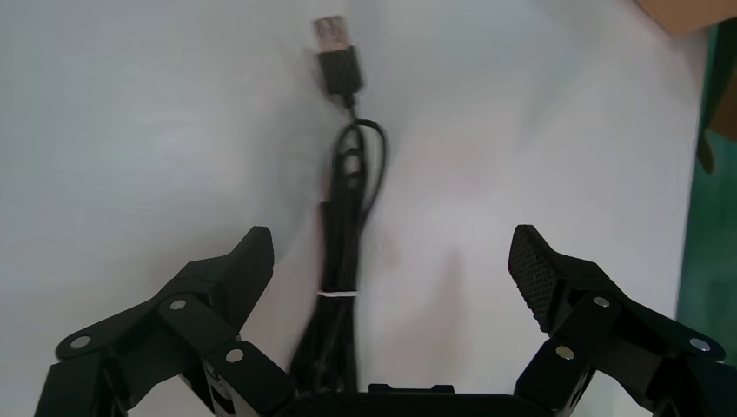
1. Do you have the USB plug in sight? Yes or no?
Yes.
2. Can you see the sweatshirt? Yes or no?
No.
